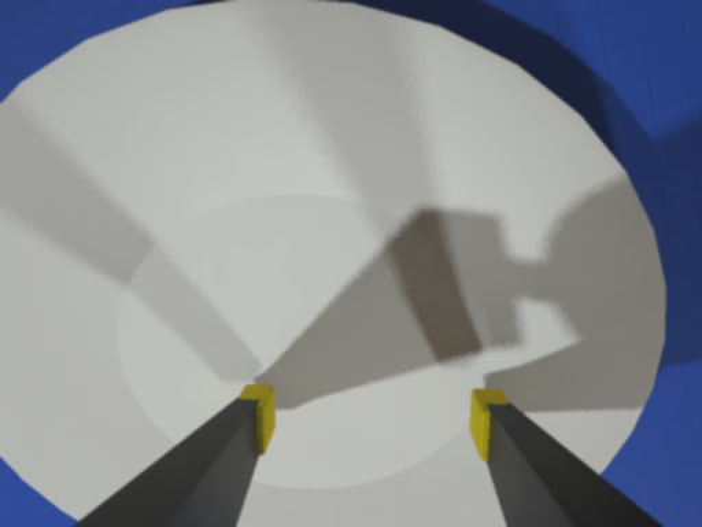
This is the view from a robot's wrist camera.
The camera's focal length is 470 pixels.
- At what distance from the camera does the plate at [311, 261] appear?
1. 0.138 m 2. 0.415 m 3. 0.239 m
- 1
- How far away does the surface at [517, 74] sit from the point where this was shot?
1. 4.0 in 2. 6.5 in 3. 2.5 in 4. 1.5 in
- 1
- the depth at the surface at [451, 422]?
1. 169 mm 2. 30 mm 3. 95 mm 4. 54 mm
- 1
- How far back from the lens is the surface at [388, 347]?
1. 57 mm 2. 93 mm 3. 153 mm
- 3
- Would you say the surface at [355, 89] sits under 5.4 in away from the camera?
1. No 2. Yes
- 2
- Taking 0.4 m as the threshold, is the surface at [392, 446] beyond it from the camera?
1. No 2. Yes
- 1
